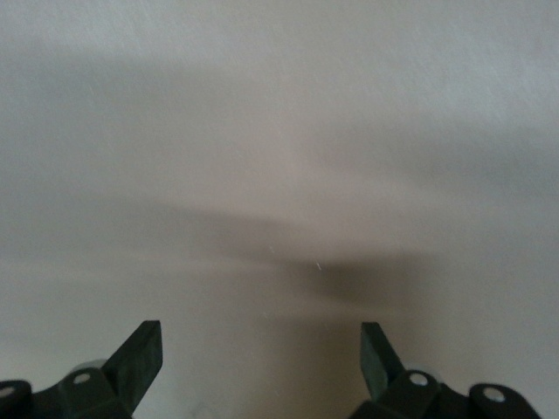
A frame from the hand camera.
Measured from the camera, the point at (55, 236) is 10 inches away.
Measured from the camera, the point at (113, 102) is 8 inches away.
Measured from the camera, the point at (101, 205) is 9 inches away.
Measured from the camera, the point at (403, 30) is 7 inches away.
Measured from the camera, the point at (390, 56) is 7 inches away.
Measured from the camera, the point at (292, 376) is 11 inches away.
